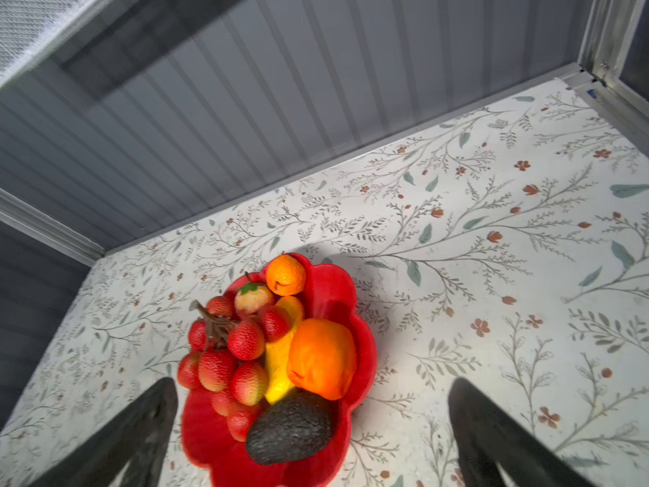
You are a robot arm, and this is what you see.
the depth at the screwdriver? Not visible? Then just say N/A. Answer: N/A
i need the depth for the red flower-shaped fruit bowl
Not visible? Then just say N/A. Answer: 34.8 cm
